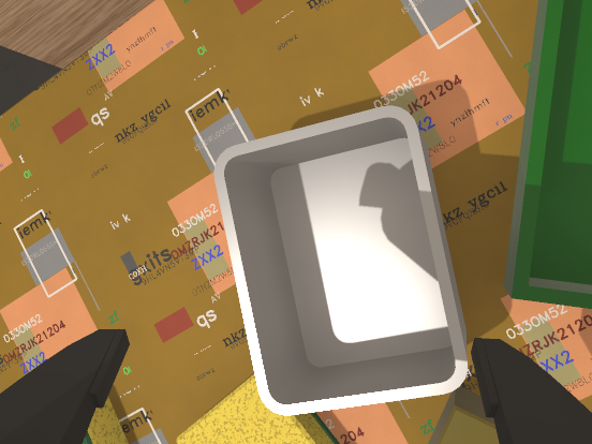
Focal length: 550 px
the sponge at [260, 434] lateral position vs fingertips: left: 3 centimeters
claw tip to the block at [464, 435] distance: 16 centimeters
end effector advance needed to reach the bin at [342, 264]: 15 centimeters
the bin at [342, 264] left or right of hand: right
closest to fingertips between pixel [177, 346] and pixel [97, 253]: pixel [177, 346]
